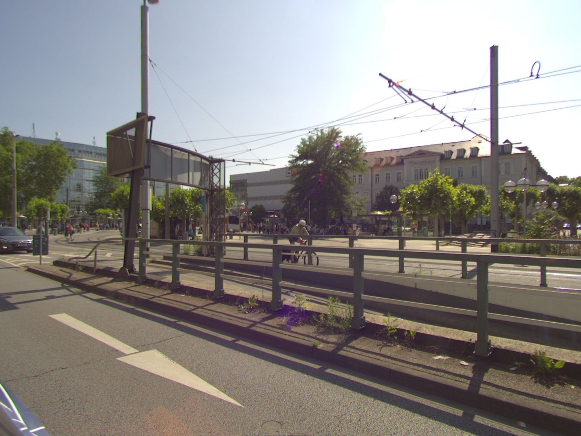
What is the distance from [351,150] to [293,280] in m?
41.7

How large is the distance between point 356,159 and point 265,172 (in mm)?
31347

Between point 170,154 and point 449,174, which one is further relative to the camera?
point 449,174

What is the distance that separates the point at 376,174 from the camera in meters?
78.4

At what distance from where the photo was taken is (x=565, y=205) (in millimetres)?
42364

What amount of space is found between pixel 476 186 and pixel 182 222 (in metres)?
56.1

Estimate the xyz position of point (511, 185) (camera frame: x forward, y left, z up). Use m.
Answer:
(63.40, -38.99, 5.67)

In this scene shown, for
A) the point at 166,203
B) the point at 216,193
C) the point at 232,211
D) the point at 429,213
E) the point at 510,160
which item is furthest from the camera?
the point at 510,160

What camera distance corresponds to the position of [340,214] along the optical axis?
162 feet

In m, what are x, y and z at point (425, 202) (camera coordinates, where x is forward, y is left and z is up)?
(21.92, -8.22, 0.94)

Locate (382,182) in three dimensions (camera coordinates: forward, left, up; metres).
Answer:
(77.76, -19.99, 7.40)

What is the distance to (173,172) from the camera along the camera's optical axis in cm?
1217

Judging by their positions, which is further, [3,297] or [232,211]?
[232,211]

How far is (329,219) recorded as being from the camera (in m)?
50.1

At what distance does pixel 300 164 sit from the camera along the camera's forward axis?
49.7m

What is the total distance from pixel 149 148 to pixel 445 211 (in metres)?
17.7

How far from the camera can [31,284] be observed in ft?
37.8

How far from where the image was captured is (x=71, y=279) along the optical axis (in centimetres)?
1152

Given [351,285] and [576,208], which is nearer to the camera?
[351,285]

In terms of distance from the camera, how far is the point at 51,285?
35.2ft

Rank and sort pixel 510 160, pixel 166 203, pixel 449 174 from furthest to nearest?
pixel 449 174, pixel 510 160, pixel 166 203

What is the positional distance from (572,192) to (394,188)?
1442 inches

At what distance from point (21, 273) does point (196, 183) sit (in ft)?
26.0
